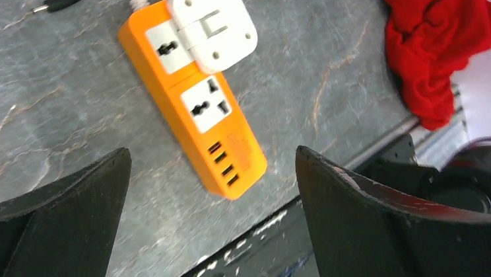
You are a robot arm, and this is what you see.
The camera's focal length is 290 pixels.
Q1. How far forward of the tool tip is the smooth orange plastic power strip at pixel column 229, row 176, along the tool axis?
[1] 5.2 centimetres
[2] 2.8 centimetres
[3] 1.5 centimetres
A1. [2]

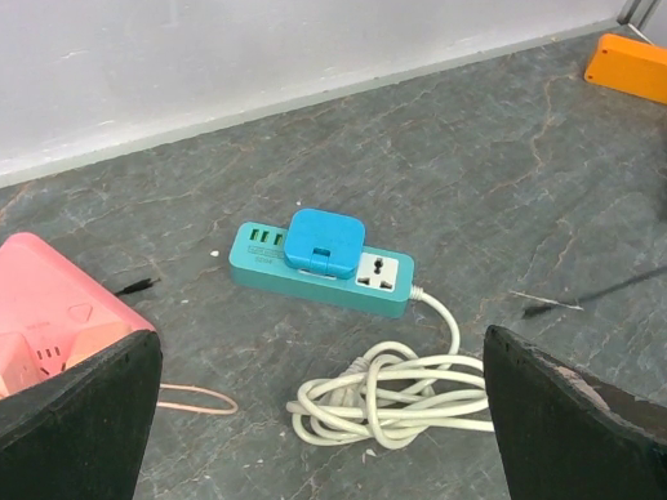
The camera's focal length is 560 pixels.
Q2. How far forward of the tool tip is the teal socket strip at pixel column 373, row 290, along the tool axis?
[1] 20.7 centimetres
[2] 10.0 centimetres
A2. [1]

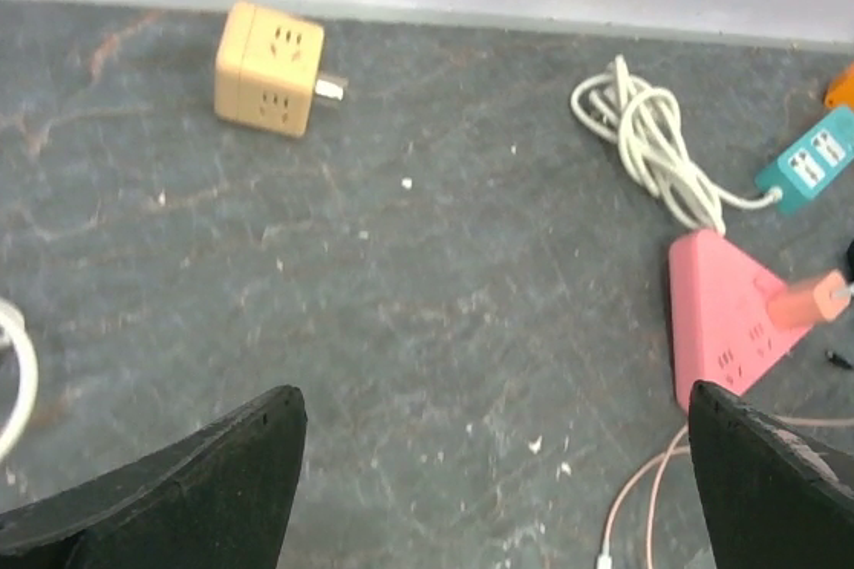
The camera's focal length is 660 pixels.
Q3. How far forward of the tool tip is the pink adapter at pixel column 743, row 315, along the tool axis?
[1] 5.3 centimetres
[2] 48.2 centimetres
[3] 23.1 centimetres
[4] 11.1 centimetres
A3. [3]

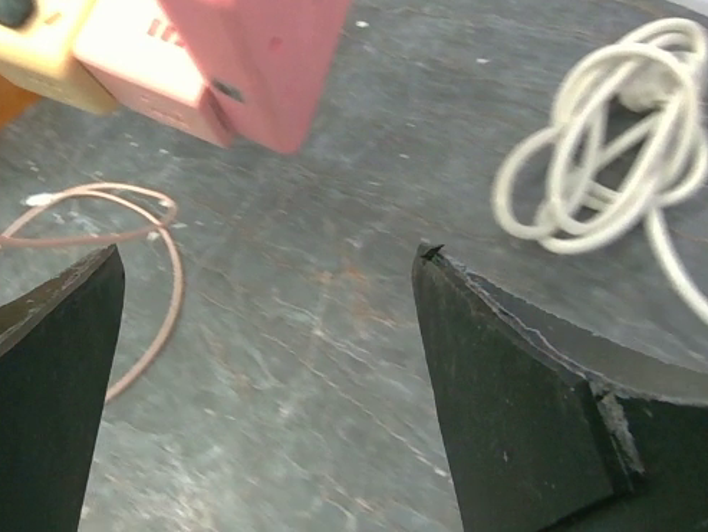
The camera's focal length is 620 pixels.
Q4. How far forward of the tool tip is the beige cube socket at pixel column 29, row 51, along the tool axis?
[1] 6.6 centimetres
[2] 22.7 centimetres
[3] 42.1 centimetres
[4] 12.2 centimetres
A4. [4]

